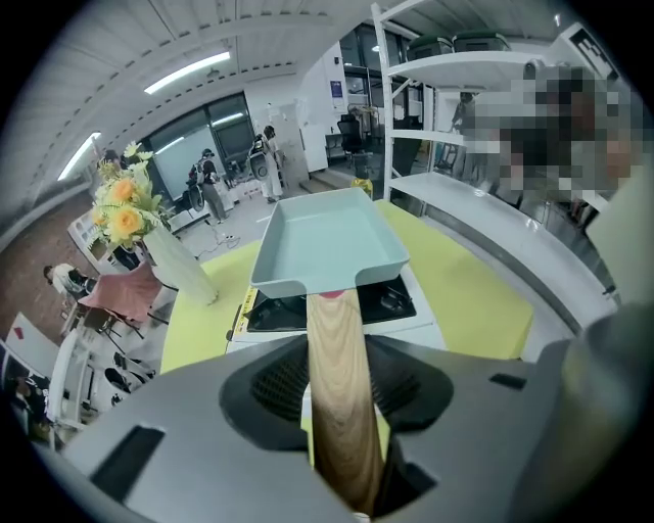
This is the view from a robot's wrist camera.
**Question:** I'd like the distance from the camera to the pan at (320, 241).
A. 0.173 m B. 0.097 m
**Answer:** A

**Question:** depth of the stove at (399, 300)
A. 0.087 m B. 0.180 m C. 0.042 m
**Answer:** B

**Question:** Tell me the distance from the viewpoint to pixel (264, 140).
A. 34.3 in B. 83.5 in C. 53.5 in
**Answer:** B

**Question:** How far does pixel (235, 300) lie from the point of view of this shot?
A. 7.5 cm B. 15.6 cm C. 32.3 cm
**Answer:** C

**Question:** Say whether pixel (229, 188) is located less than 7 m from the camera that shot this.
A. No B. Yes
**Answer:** B

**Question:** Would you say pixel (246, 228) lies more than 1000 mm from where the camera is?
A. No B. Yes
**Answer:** B

